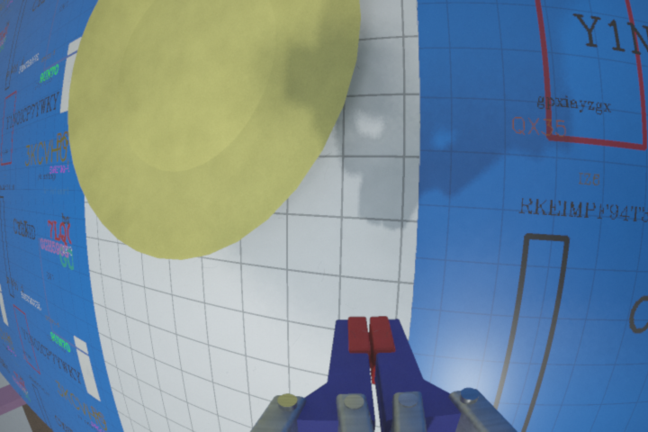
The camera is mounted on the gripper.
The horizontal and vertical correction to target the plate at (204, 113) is 8.6 centimetres to the left and 7.5 centimetres up.
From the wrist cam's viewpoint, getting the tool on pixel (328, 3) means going up.
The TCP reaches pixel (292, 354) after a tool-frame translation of 3.5 centimetres to the left, 5.5 centimetres down and 5.9 centimetres forward.
